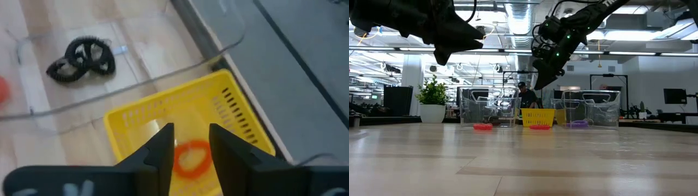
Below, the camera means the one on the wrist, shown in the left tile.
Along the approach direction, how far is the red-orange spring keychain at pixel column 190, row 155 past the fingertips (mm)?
87

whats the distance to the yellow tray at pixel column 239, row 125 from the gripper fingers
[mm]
132

